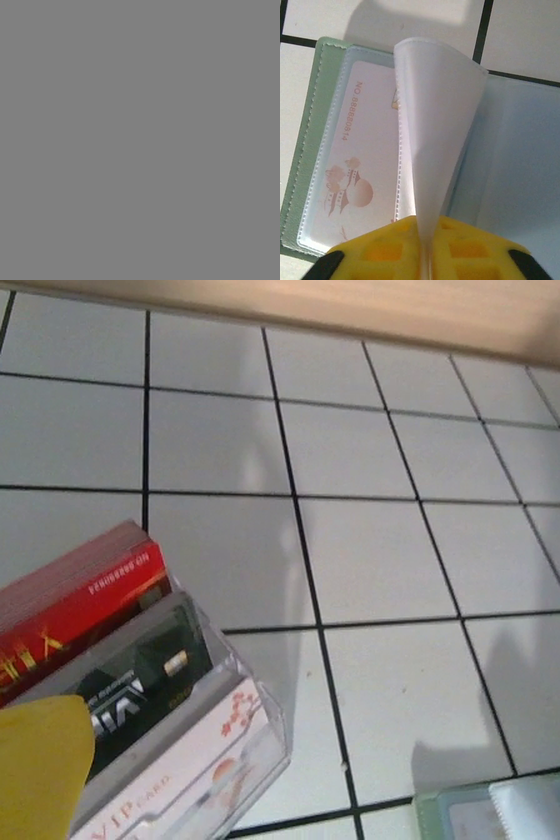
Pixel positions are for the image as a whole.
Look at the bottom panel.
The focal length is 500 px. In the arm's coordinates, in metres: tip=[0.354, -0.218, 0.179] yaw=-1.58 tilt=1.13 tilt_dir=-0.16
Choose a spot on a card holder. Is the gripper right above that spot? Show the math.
Card holder: at (518, 809)
Going straight down, the gripper lands at: (221, 830)
Error right in the image ≈ 0.156 m
Error up in the image ≈ 0.015 m
Image right, in the arm's axes = (cos(yaw), sin(yaw)) = (cos(-1.58), sin(-1.58)) = (-0.009, -1.000)
Image up, in the arm's axes = (-sin(yaw), cos(yaw)) = (1.000, -0.009)
Move = error right × image right + error up × image up = 0.156 × (-0.009, -1.000) + 0.015 × (1.000, -0.009) = (0.014, -0.156) m
Target = tip + move = (0.354, -0.218) + (0.014, -0.156) = (0.368, -0.374) m
Distance to move = √(0.014² + (-0.156)²) = 0.157 m
Lined up (within 0.02 m)? 0.157 ≥ 0.02, so no
